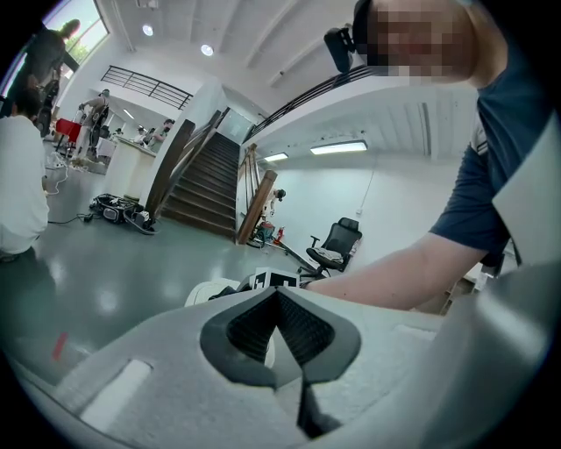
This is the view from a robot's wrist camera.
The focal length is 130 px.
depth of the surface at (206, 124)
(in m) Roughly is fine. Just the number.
2.7
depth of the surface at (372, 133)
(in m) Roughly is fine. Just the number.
1.7
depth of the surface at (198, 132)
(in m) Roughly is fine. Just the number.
2.1
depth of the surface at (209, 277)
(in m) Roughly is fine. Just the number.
1.0
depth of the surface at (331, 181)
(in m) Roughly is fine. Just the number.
2.6
